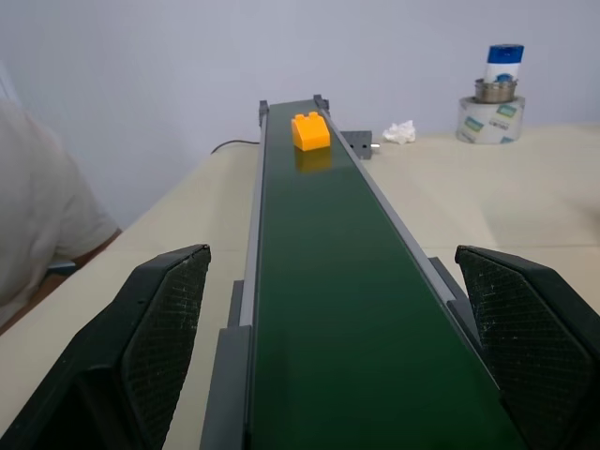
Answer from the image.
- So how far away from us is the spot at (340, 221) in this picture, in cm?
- Around 21.7 cm.
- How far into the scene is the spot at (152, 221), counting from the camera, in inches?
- It's 17.9 in away.
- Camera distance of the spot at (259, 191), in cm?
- Its depth is about 27.1 cm.
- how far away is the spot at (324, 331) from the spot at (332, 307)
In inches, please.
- ~0.6 in
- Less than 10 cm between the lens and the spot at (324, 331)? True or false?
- false
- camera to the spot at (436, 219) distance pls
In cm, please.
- It's roughly 36.5 cm from the lens.
